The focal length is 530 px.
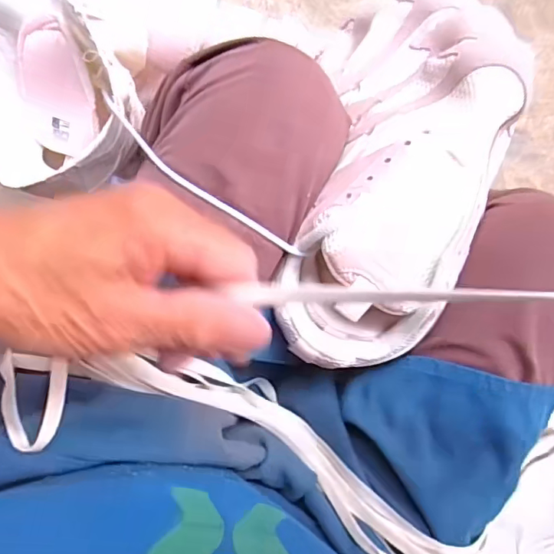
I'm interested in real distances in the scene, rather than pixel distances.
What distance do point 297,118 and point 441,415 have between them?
0.197m

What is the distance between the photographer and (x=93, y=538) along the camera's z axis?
0.234 meters

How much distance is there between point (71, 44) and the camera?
447 mm

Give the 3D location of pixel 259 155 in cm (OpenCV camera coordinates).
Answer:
(-1.0, -6.8, 29.8)

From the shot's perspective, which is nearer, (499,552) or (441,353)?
(441,353)

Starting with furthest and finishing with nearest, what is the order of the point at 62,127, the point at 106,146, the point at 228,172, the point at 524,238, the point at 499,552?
the point at 499,552 > the point at 62,127 > the point at 106,146 > the point at 524,238 > the point at 228,172

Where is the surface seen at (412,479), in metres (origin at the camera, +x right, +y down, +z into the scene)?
(0.083, 0.124, 0.318)

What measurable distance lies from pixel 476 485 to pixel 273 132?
246 millimetres

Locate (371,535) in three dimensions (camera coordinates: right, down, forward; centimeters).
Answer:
(5.7, 15.8, 31.6)

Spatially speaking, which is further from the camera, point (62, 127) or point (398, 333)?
point (62, 127)

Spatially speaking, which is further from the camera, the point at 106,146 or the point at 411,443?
the point at 106,146

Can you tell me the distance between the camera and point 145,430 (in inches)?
11.94

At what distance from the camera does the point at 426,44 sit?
368 millimetres

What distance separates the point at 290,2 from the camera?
803mm

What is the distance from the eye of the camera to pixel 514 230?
1.099ft

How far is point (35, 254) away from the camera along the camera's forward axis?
0.568 feet

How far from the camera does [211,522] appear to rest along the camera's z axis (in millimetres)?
244

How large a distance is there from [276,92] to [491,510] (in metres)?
0.288

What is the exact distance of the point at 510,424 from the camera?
1.028ft

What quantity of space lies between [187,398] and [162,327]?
13.8 centimetres

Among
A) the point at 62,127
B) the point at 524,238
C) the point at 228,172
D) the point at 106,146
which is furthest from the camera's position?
the point at 62,127

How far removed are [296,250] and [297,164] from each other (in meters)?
0.051

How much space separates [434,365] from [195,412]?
0.489ft
